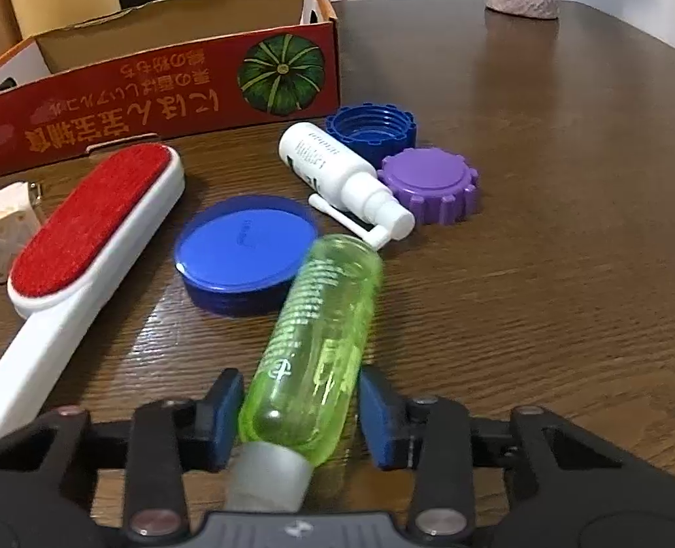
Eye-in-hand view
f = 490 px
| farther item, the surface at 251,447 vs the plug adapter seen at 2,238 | The plug adapter seen at 2,238. |
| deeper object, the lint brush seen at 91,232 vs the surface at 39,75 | The surface at 39,75. |
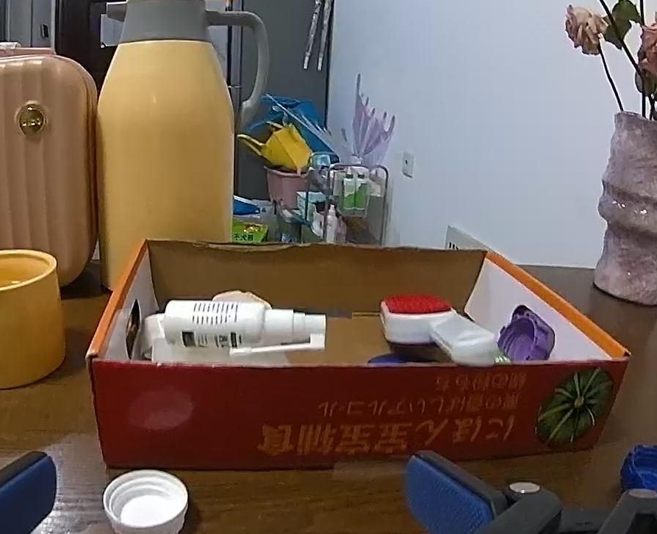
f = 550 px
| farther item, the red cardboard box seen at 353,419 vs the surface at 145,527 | The red cardboard box seen at 353,419. |
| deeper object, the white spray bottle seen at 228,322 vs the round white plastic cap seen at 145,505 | The white spray bottle. |
